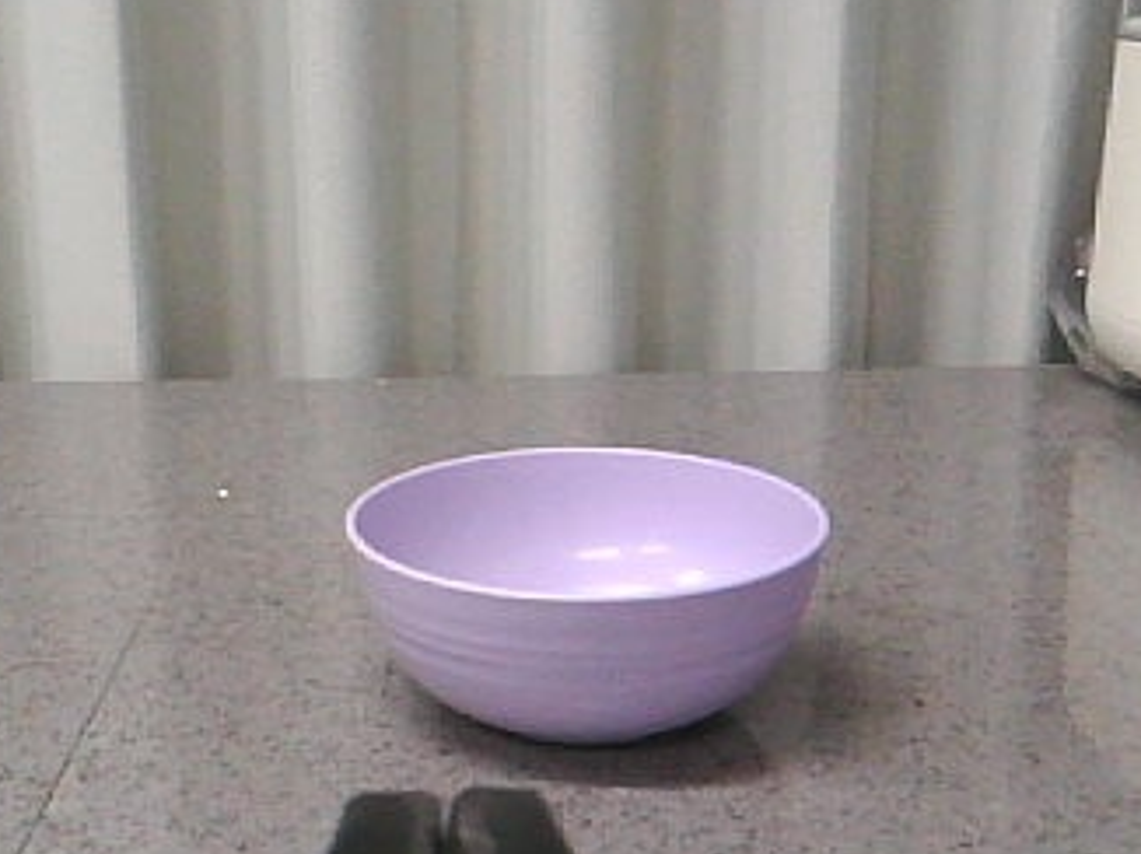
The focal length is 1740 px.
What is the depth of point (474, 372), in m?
0.930
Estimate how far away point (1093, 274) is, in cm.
82.5
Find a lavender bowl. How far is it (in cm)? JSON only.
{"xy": [628, 547], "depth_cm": 53.9}
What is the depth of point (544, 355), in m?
0.917
